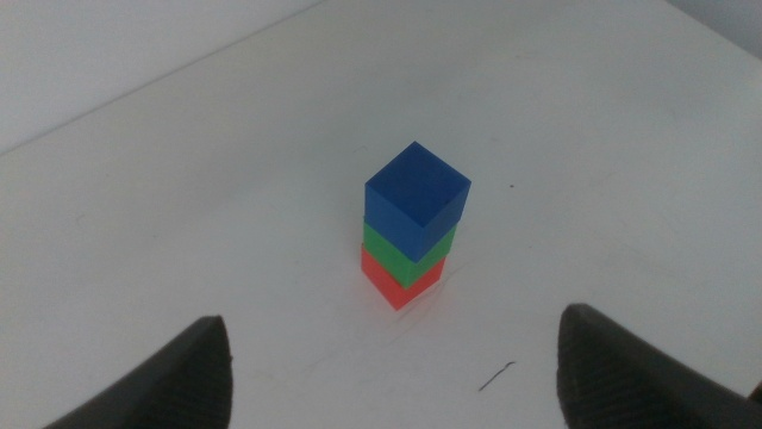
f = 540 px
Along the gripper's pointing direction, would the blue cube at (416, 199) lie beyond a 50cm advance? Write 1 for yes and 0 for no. 0
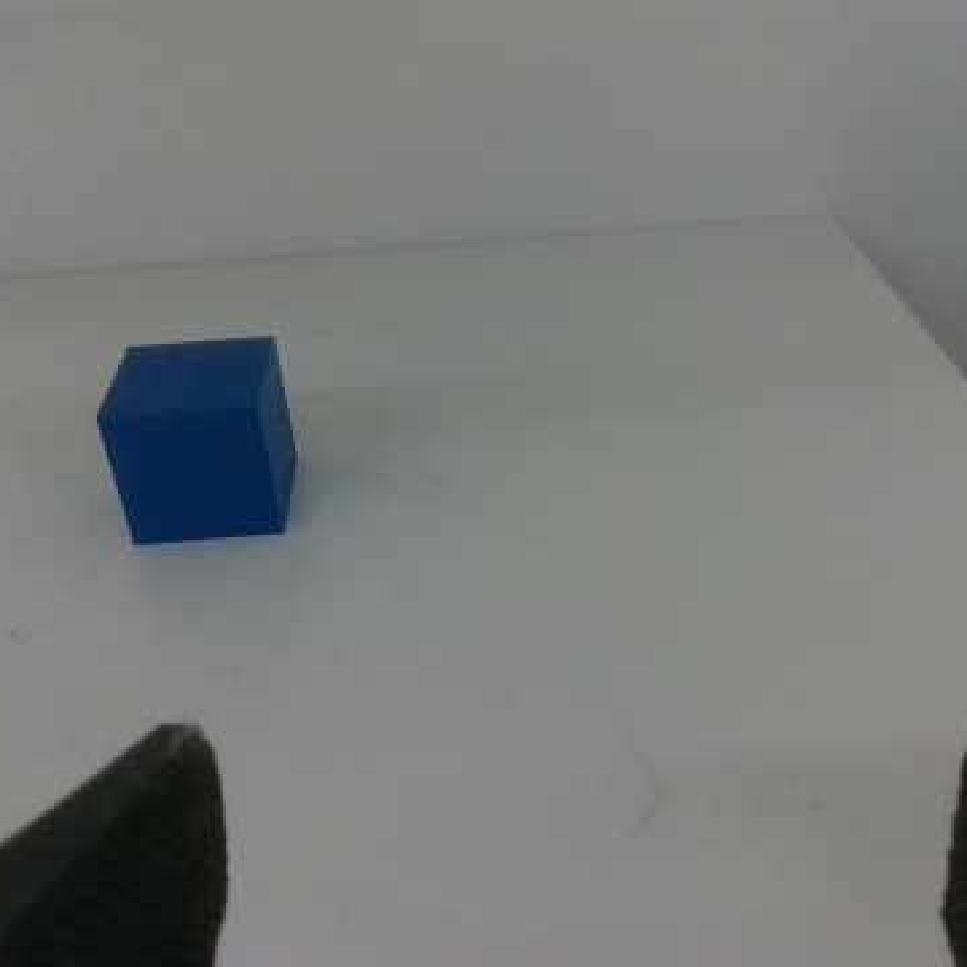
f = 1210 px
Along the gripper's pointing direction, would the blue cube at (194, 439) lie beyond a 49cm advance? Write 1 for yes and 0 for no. 0
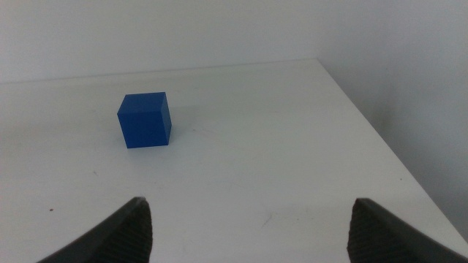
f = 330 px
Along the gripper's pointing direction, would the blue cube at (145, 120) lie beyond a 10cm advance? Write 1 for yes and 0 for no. 1
